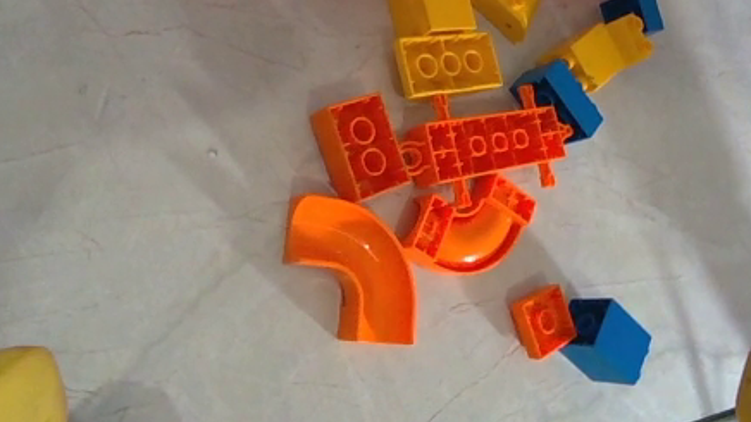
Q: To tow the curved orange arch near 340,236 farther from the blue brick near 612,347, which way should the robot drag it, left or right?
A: left
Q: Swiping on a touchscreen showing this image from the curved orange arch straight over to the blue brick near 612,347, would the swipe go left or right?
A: right
